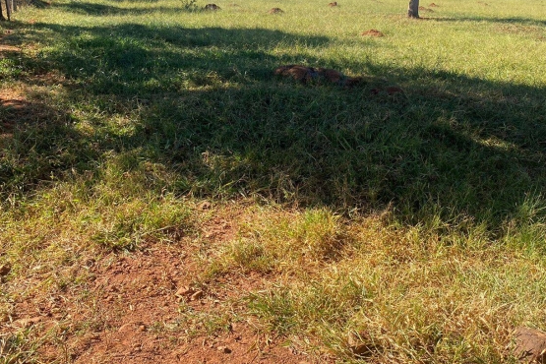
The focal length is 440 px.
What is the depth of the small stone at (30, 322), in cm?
263.9
